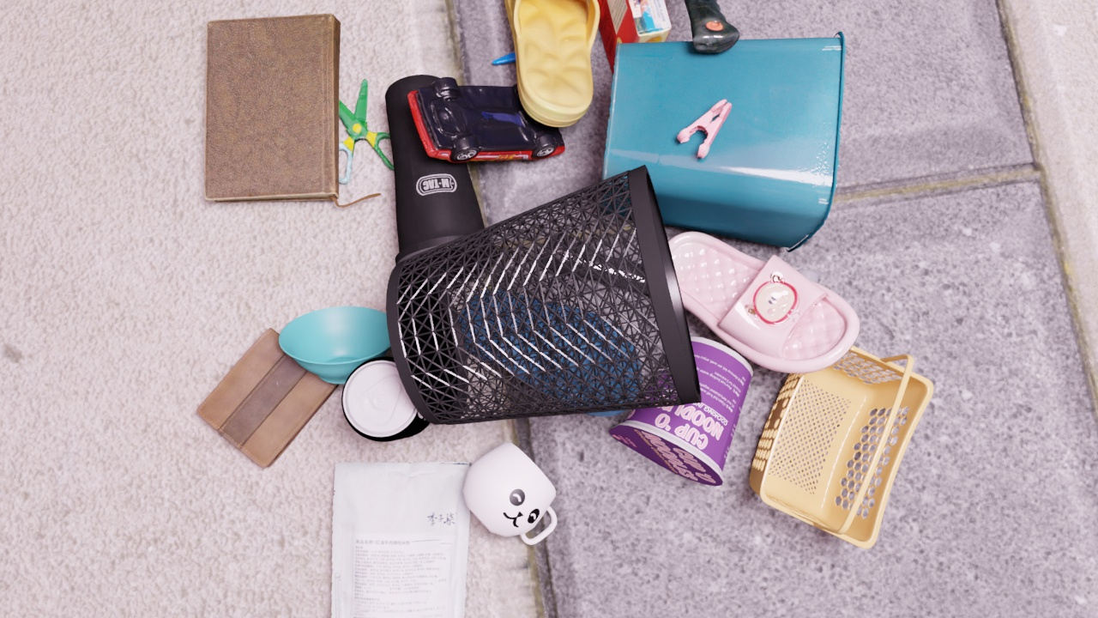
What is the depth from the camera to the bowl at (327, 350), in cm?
83.0
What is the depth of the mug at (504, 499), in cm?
82.0
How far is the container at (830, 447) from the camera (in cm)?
79.8
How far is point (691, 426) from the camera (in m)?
0.773
